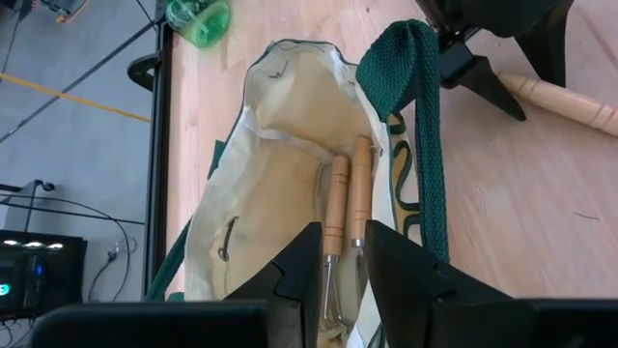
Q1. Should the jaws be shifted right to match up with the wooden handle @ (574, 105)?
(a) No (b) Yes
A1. b

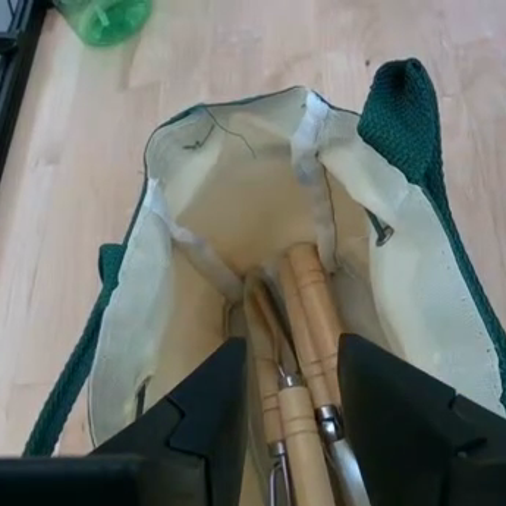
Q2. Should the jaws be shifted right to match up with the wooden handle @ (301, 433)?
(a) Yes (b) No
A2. a

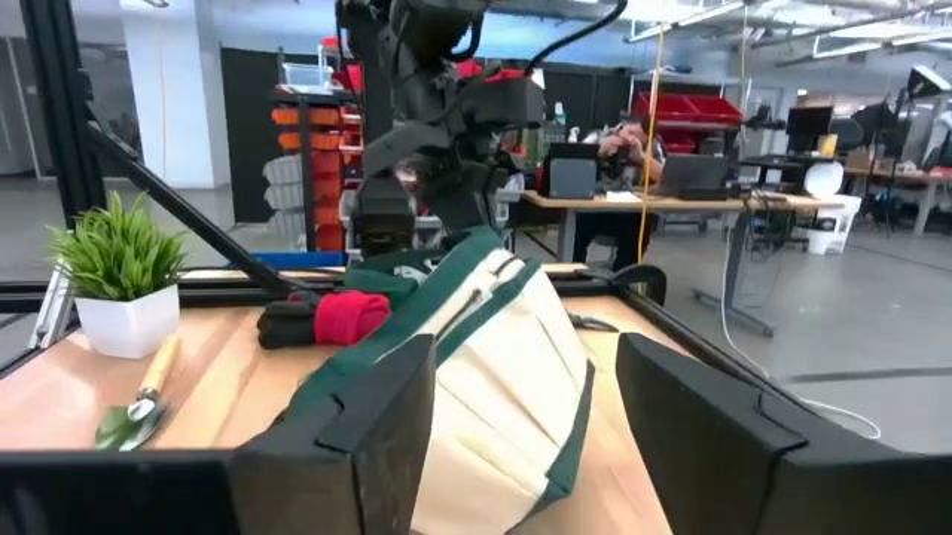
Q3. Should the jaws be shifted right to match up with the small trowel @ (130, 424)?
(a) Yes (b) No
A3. b

